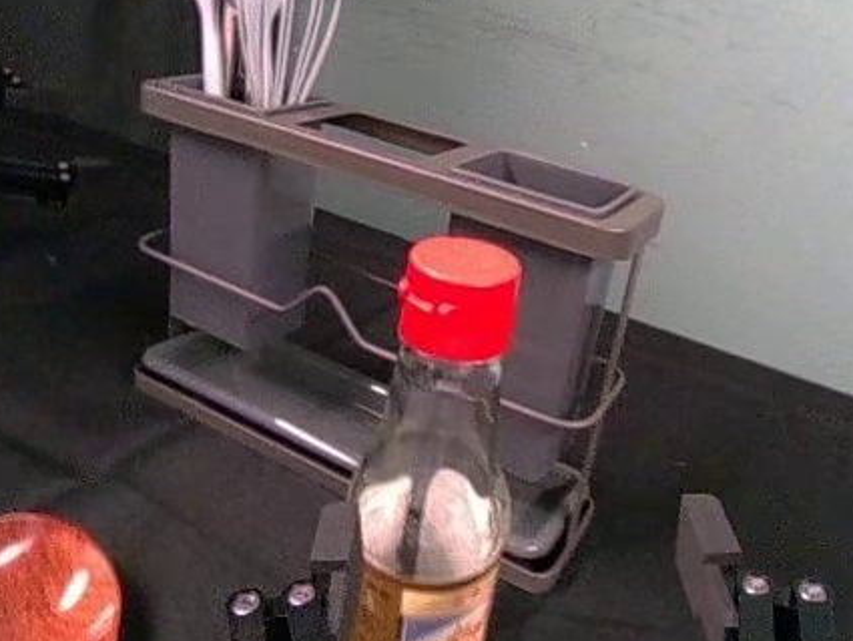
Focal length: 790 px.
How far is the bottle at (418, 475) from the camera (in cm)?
21.9
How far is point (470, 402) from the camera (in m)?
0.203
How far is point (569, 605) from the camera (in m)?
0.320
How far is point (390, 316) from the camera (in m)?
0.540
